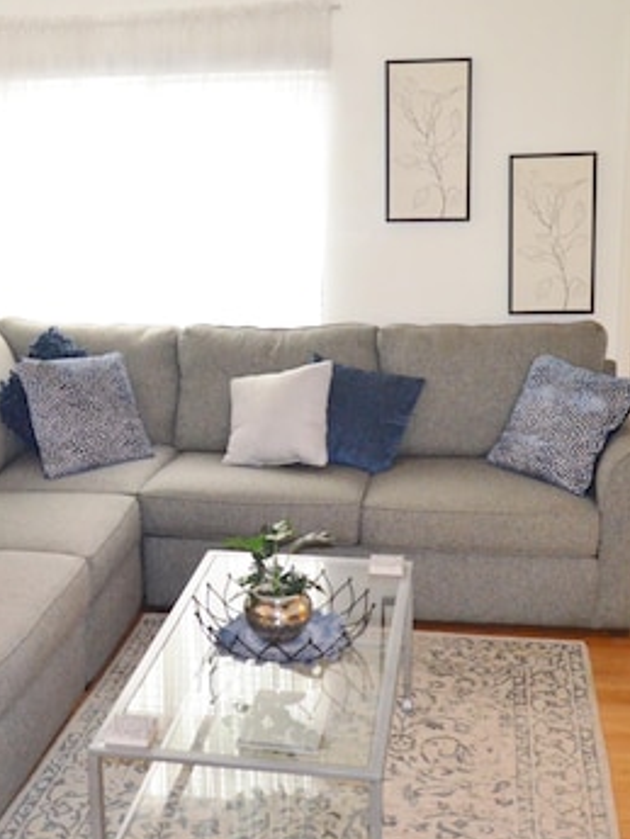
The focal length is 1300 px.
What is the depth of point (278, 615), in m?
3.326
